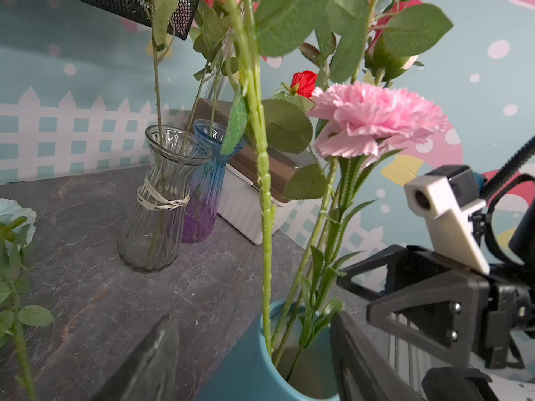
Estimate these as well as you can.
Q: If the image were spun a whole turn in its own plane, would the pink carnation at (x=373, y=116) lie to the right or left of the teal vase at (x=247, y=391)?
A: right
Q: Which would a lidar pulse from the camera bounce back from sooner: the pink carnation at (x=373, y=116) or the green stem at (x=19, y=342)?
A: the pink carnation
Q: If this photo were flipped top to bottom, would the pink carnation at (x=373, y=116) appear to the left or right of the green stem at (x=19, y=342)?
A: right
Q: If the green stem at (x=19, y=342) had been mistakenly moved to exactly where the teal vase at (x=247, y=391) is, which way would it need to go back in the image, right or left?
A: left
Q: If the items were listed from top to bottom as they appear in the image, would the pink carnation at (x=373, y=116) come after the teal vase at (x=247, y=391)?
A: no
